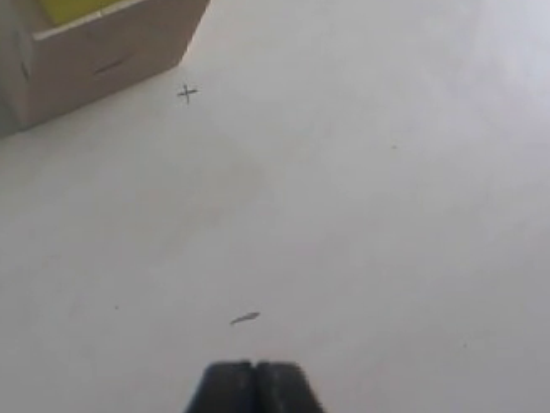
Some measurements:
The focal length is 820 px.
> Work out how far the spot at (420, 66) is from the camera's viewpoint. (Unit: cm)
42.1 centimeters
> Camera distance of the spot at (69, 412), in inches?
12.5 inches
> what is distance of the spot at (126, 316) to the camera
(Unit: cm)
33.5 centimeters
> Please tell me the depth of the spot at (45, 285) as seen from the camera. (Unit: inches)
12.9 inches
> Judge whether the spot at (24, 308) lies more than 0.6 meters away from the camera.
Nope
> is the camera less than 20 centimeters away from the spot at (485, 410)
Nope
